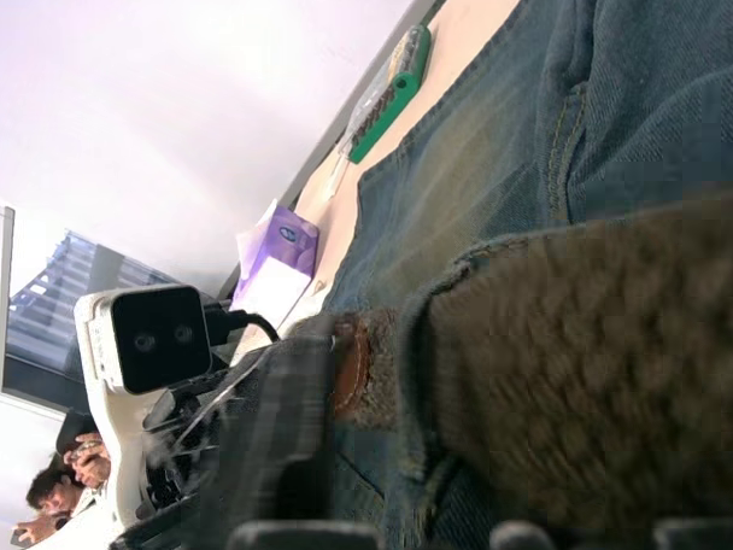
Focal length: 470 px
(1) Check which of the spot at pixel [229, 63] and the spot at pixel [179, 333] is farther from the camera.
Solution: spot at pixel [229, 63]
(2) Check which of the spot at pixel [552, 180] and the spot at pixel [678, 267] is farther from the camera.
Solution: spot at pixel [552, 180]
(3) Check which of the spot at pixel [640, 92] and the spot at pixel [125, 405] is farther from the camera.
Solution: spot at pixel [125, 405]
